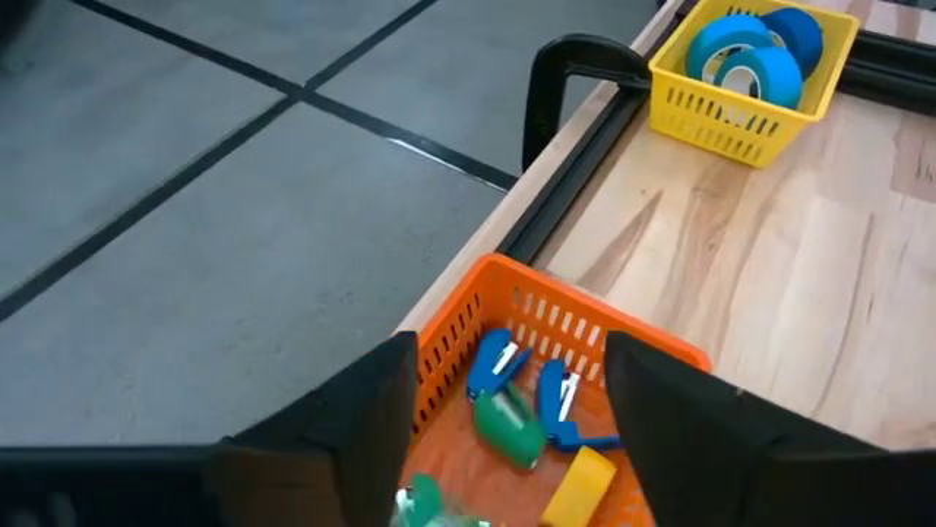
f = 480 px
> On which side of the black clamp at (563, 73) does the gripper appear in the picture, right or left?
Left.
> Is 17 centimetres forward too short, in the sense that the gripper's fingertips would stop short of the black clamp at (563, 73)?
Yes.
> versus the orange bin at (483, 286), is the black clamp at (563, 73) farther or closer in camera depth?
Farther.
